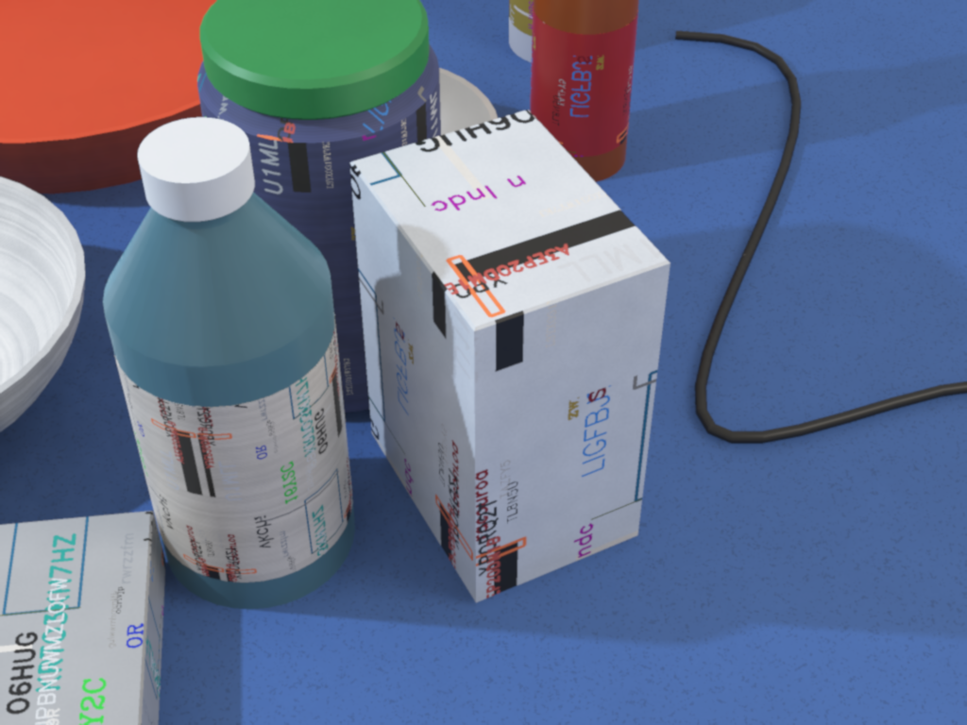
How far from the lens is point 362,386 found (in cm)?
52.9

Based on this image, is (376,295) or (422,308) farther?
(376,295)

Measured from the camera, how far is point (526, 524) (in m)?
0.466

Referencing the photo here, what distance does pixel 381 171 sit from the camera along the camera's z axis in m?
0.444

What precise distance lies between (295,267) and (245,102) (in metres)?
0.071

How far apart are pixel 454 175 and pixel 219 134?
0.080 meters

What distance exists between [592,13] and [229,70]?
0.193m

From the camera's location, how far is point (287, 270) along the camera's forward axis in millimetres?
408

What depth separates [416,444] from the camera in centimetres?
48.4

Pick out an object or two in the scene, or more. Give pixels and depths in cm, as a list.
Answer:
- box (508, 346): 40.5 cm

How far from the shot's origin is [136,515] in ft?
1.552

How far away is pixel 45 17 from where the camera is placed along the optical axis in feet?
2.433

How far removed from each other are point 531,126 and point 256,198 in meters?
0.101

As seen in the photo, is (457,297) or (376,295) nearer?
(457,297)

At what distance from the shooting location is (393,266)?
443 mm

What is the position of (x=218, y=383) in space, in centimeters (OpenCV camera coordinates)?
(-7.5, 0.6, 40.6)

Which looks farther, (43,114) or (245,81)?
(43,114)

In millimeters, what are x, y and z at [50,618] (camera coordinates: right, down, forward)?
(-134, 79, 444)
